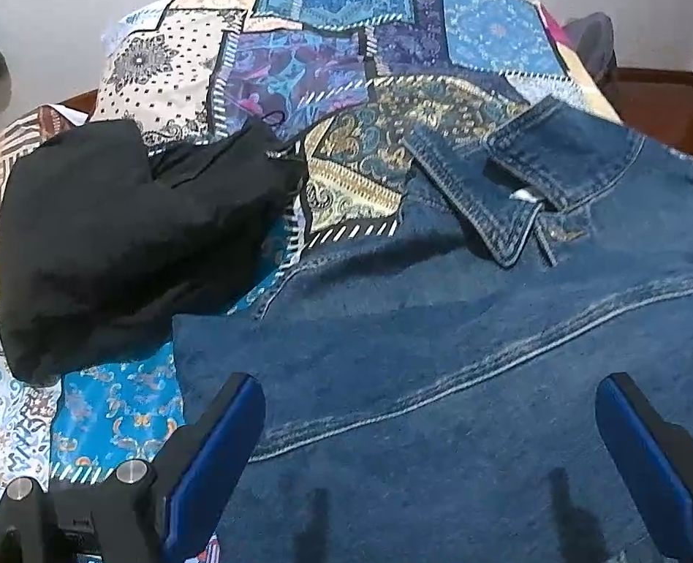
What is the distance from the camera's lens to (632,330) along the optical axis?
0.18m

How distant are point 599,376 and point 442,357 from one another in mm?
79

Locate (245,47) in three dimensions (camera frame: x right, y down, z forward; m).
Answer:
(-0.145, -0.303, 0.528)

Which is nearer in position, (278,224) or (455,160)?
(455,160)

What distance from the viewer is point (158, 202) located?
0.938ft

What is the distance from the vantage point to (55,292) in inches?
10.57

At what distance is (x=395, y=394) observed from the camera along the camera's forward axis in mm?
213

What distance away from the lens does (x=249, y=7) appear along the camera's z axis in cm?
56.9

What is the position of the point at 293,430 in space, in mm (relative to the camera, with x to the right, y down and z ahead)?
(-28, 73, 215)

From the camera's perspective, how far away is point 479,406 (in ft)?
0.62

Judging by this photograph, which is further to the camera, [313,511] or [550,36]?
[550,36]

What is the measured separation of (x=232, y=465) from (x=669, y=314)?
0.663 ft

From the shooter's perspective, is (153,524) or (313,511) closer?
(153,524)

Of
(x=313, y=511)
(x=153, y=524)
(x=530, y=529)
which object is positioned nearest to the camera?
(x=153, y=524)

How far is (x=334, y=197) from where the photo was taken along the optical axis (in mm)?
355

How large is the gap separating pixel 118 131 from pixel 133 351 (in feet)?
0.76

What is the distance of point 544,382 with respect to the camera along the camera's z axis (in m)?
0.18

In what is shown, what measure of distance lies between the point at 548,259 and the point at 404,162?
143mm

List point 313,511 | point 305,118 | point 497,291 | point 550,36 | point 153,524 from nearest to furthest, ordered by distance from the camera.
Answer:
1. point 153,524
2. point 313,511
3. point 497,291
4. point 305,118
5. point 550,36

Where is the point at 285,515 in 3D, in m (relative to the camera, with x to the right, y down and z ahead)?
(-0.032, 0.106, 0.184)

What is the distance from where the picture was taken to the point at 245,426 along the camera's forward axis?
10.3cm

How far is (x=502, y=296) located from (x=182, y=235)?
8.04 inches

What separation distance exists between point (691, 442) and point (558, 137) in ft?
0.84
